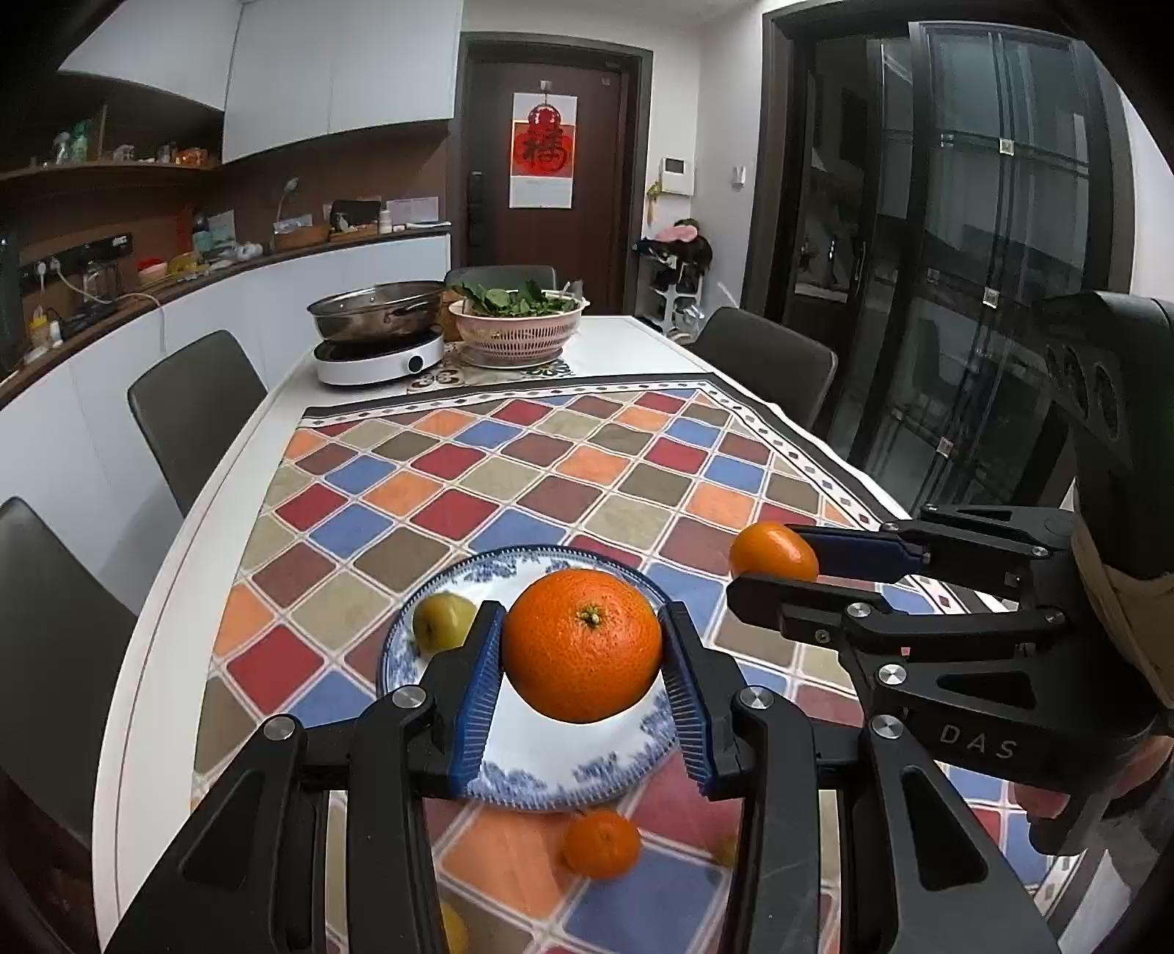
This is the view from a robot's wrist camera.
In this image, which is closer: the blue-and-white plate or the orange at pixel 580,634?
The closer one is the orange.
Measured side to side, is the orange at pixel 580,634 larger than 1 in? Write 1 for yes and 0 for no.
1
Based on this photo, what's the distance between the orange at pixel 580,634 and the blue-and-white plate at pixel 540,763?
About 7.4 in apart.
